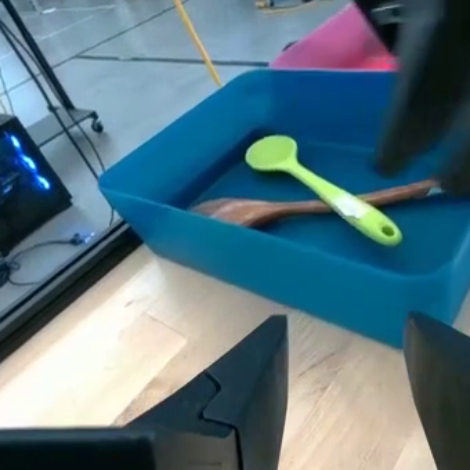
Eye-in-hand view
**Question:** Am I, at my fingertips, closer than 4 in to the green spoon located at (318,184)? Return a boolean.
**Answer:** false

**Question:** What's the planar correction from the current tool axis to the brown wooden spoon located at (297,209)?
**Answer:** left: 1.3 cm, down: 2.8 cm

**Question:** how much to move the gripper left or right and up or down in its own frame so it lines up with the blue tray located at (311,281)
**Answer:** left: 0.5 cm, down: 3.7 cm

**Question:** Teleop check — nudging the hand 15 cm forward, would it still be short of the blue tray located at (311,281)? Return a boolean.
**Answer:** false

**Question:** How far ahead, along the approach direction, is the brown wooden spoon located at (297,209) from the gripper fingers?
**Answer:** roughly 22.1 cm

